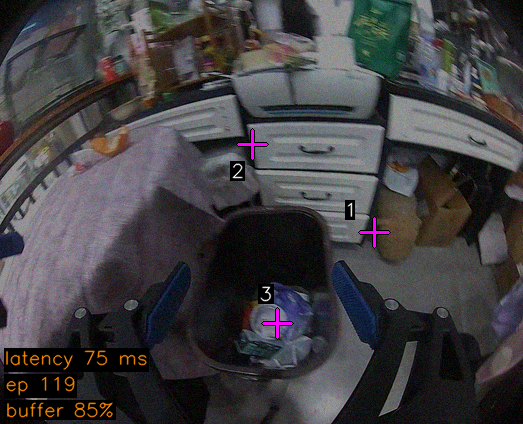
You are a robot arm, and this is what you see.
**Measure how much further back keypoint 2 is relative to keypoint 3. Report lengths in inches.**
Around 9.5in

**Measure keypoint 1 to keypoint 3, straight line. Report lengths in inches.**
Around 27.1in

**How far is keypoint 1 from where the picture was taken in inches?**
Around 33.8in

